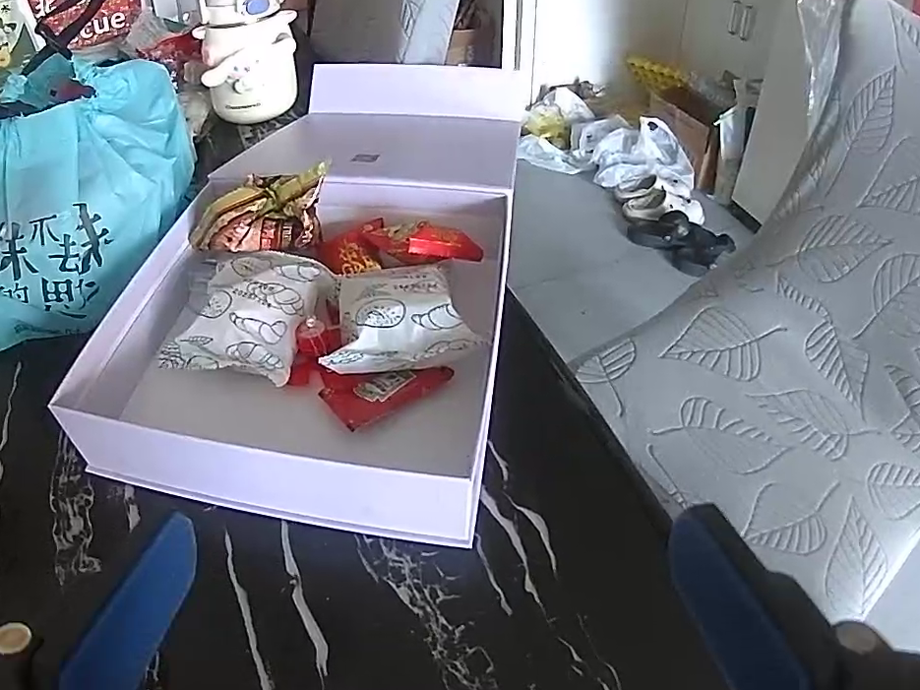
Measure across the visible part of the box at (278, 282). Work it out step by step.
Actual size ≈ 23.0 cm
Edges: (143, 265), (501, 311)
Apparent size = √((501 − 143)² + (311 − 265)²) = 361 px
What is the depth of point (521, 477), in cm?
31.0
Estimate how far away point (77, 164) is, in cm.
31.4
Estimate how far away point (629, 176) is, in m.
1.816
